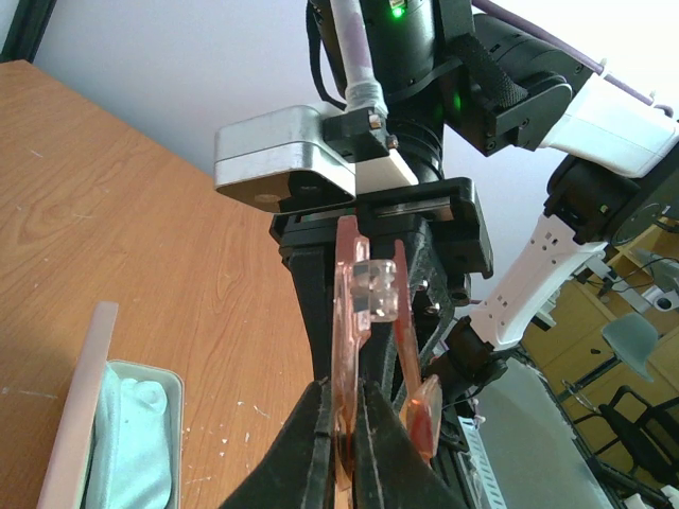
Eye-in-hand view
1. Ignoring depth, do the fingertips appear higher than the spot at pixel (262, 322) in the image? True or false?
false
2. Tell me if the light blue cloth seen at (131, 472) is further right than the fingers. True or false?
false
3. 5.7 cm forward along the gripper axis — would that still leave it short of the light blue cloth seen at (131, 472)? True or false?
true
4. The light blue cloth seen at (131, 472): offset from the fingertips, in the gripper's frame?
left 14.1 cm, down 17.8 cm, forward 11.8 cm
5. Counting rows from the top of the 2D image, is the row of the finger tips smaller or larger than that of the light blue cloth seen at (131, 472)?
smaller
